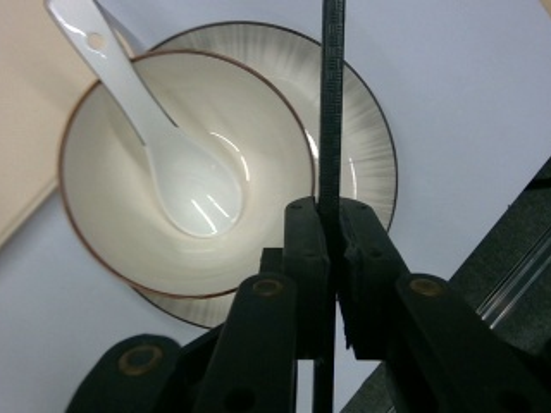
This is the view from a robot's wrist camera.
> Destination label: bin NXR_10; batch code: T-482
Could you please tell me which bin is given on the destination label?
NXR_10
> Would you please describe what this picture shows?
A black gripper is above a cream bowl with a brown rim, which has a white spoon in it and rests on a plate on a pale surface.
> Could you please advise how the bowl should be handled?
Gently, keeping it level
> What depth does the camera see the white bowl at (112, 188) at?
19.9 centimeters
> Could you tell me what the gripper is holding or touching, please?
A long, thin, dark strip or stick
> Is the separation between the white ceramic spoon at (162, 136) and the camera under 8 centimeters? Answer yes or no.
No
